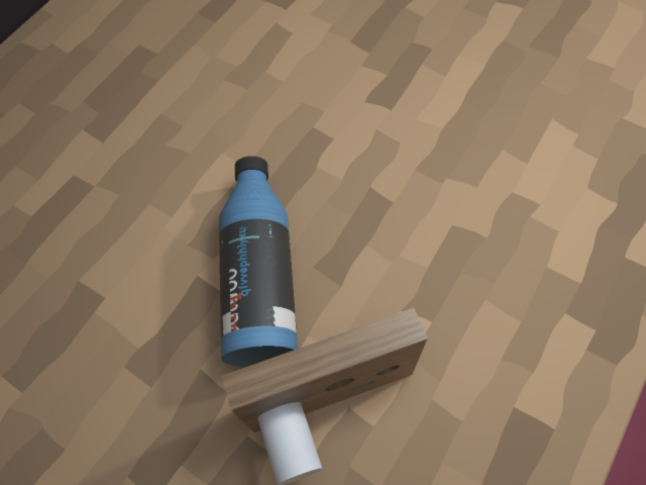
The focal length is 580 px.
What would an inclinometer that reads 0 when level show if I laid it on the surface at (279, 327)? 39 degrees
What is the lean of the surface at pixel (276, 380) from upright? 90 degrees
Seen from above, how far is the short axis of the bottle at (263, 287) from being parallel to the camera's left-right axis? 1 degree
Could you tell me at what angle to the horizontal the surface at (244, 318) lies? 13 degrees
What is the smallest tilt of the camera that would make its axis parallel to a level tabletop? 64 degrees
